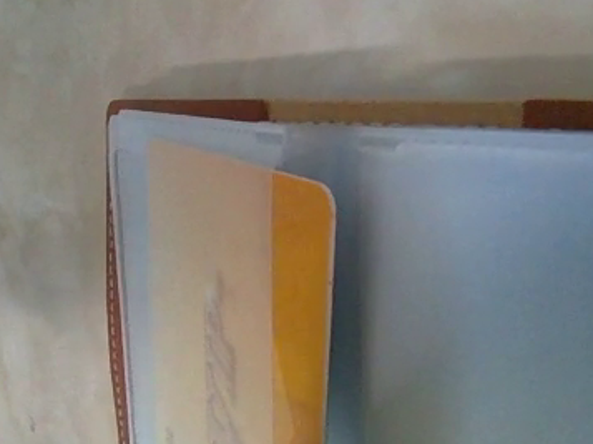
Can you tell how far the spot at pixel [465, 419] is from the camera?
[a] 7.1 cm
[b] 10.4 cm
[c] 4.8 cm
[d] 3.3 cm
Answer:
[a] 7.1 cm
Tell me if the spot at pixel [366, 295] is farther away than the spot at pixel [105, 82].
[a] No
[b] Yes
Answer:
[a] No
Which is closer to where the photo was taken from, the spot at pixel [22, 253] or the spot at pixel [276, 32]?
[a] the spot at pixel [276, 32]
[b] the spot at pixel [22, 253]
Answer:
[a] the spot at pixel [276, 32]
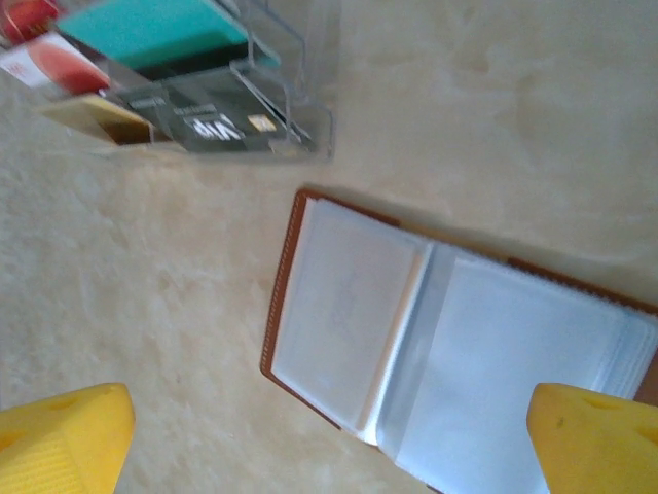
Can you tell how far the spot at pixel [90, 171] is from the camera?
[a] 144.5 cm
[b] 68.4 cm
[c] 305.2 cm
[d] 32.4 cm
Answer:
[d] 32.4 cm
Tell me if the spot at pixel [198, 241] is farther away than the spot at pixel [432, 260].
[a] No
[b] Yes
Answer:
[b] Yes
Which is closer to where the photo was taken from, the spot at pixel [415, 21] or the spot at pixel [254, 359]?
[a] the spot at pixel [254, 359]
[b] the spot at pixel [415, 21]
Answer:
[b] the spot at pixel [415, 21]
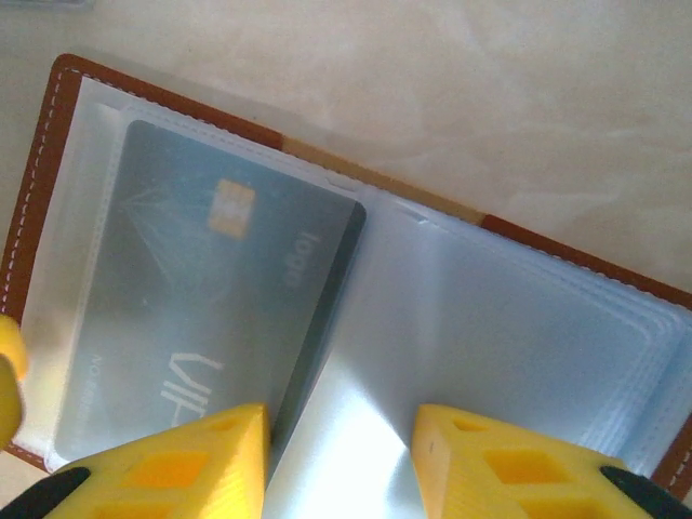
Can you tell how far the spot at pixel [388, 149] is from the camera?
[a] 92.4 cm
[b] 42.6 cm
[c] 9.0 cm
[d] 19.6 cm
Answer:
[c] 9.0 cm
